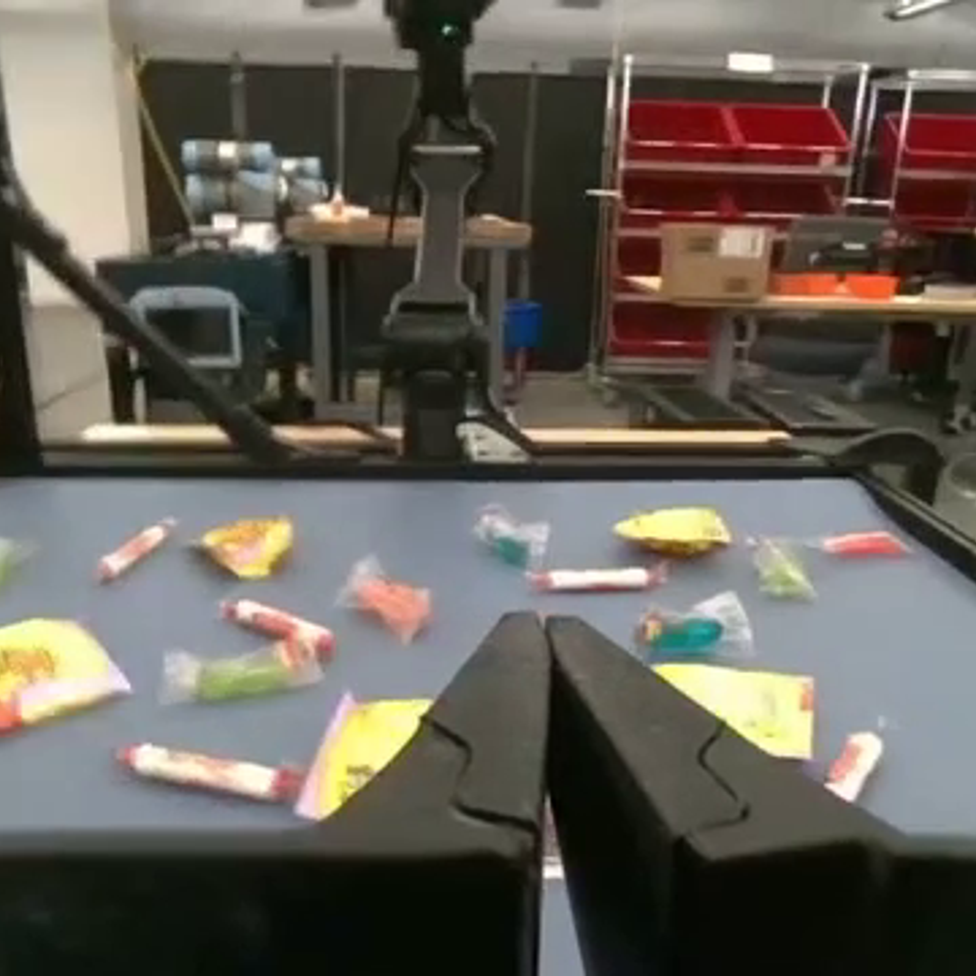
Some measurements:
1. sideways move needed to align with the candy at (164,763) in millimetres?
Left: 139 millimeters
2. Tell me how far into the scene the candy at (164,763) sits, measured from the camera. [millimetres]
Around 375 millimeters
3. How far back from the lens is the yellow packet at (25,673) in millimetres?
Around 436 millimeters
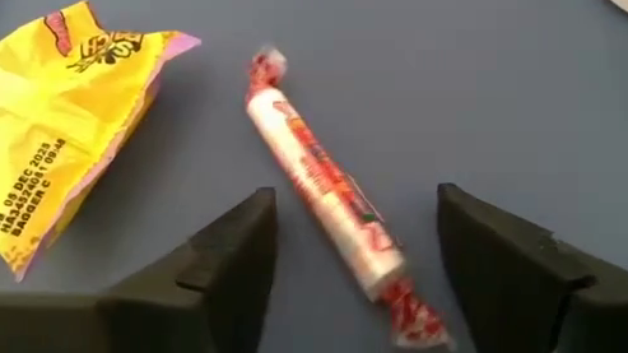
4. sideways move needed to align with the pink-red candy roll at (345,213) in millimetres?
Left: 3 millimeters
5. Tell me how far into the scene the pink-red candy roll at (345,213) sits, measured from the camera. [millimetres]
Around 102 millimeters
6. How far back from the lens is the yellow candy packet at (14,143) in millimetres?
Around 100 millimeters
